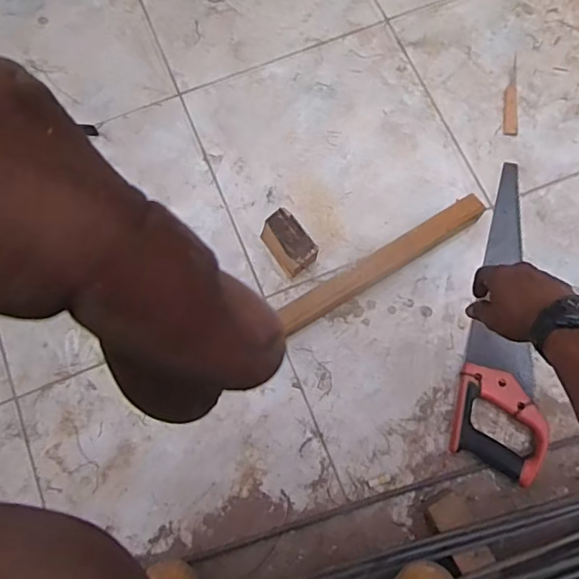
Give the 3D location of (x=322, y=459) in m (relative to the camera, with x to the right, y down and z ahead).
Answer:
(0.047, 0.238, 0.741)

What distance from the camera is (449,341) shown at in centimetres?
78.2

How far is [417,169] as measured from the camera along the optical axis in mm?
862

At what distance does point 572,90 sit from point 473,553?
74.3 cm

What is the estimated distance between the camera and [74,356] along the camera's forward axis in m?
0.777

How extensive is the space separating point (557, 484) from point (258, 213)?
57.7 cm

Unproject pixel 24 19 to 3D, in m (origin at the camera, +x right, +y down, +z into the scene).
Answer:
(-0.468, -0.477, 0.932)

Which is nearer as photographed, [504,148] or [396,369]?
[396,369]

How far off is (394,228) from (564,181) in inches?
11.22

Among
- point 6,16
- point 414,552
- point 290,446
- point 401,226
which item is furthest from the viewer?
point 6,16

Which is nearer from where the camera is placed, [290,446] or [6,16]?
[290,446]

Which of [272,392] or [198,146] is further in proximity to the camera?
[198,146]

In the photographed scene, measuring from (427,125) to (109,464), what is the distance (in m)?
0.722

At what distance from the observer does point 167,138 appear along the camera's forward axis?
2.869 ft

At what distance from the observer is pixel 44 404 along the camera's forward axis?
0.762 m

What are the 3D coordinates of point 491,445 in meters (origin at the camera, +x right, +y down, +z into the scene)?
(0.284, 0.220, 0.742)

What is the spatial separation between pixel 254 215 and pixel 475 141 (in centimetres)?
38.4

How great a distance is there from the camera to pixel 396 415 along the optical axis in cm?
75.4

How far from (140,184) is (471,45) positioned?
2.008 feet

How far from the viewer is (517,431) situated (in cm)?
74.3

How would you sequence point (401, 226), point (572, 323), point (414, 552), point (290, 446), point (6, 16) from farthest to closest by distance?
1. point (6, 16)
2. point (401, 226)
3. point (290, 446)
4. point (414, 552)
5. point (572, 323)

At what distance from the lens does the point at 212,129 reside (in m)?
0.878

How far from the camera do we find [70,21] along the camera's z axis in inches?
37.09
